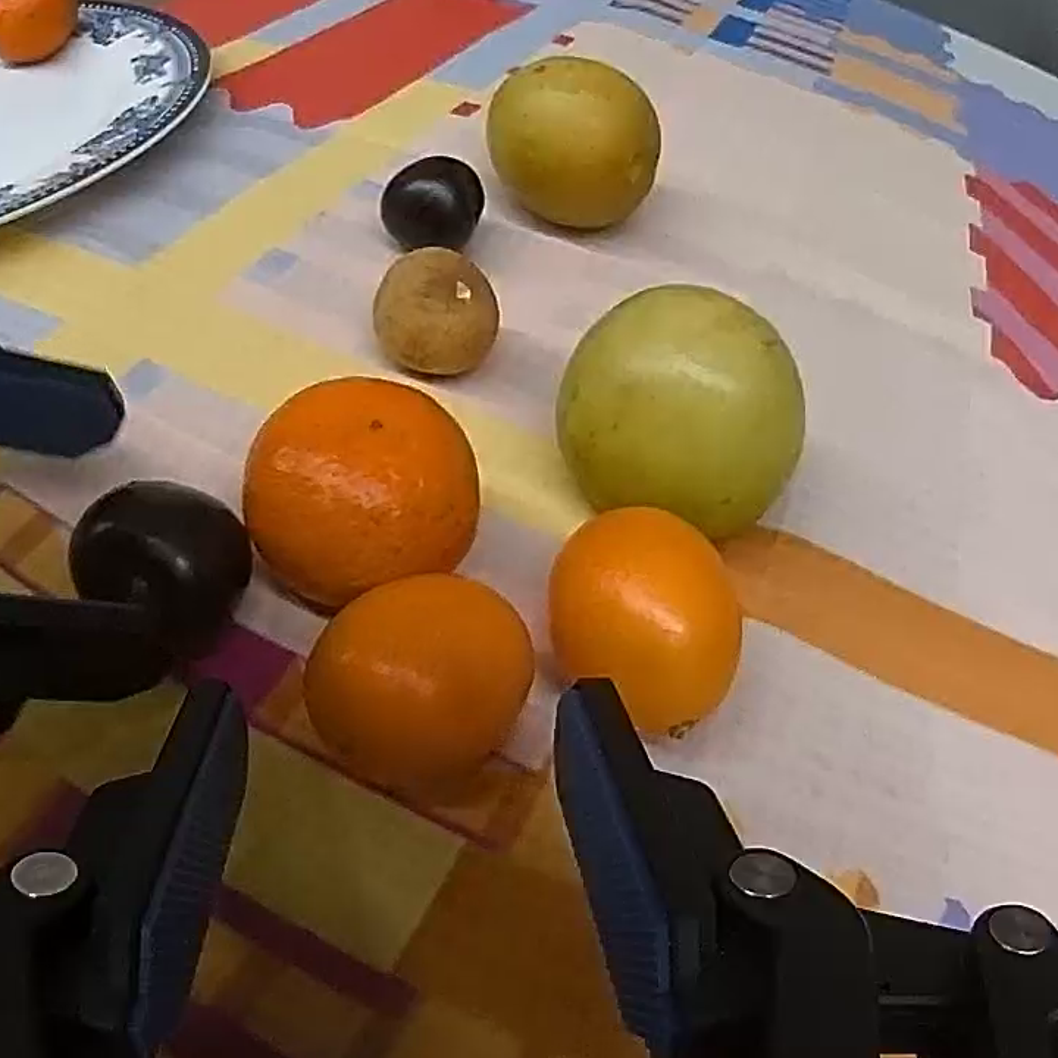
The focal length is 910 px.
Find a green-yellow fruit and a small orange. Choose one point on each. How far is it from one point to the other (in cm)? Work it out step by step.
Green-yellow fruit: at (570, 127), depth ~ 22.1 cm
Small orange: at (423, 670), depth ~ 12.3 cm
Difference across the image ~ 12.2 cm
Depth difference = 22.1 - 12.3 = 9.8 cm
Total distance = sqrt(difference across the image**2 + depth difference**2) = sqrt(12.2**2 + 9.8**2) = 15.6 cm
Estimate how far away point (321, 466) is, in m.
0.142
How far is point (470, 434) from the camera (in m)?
0.191
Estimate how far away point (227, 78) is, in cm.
31.4
